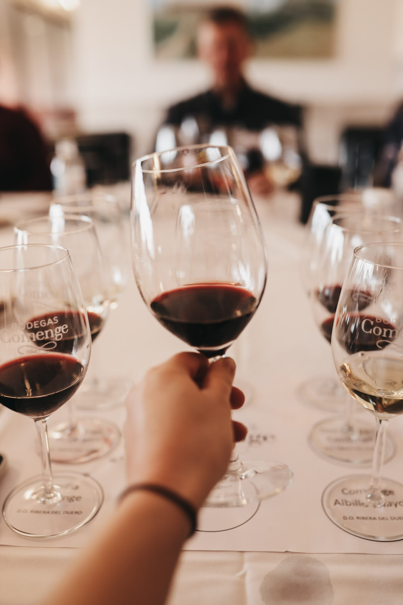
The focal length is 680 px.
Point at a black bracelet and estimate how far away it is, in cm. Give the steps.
Pixel: (168, 496)
Endpoints: (129, 485), (196, 515)
Size in pixels = √((196 - 129)² + (515 - 485)²) = 73 px
Physical size ≈ 5.8 cm
Depth = focal length · physical size / size in pixels = 680 · 5.8 / 73 = 54.0 cm
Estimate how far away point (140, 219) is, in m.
0.71
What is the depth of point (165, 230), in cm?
70.9
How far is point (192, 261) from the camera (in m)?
0.73
